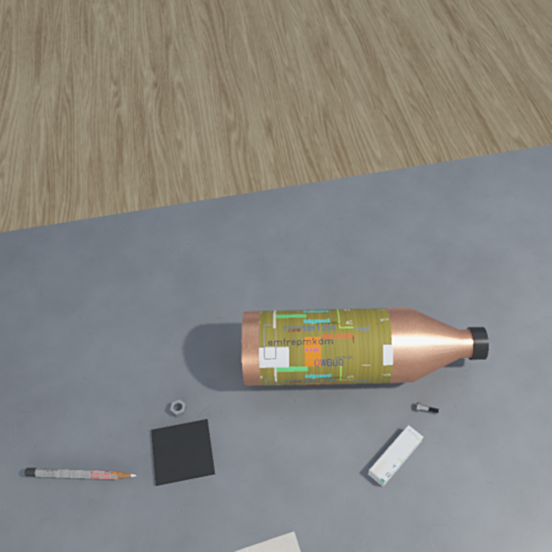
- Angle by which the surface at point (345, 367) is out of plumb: 27°
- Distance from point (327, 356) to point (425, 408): 105 mm
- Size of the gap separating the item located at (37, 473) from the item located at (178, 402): 62 mm
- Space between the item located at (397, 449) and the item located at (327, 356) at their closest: 37 mm
